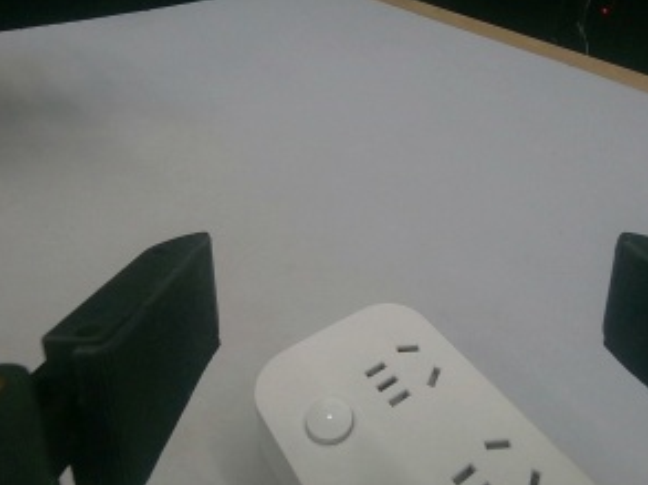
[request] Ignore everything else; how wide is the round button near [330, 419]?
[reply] 14mm.
